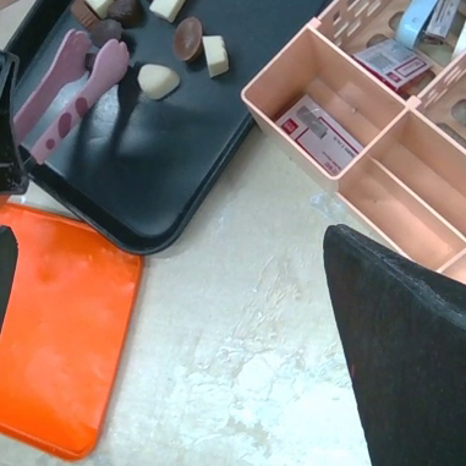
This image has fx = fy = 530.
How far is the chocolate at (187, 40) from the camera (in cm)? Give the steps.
True size ~ 3.7 cm
Endpoints: (187, 17), (187, 61)
Size in the image = 61 - 17 = 44 px
Depth = focal length * true size / size in the image = 530 * 3.7 / 44 = 44.6 cm
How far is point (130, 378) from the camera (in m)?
0.43
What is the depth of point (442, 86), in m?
0.34
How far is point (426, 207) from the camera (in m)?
0.34
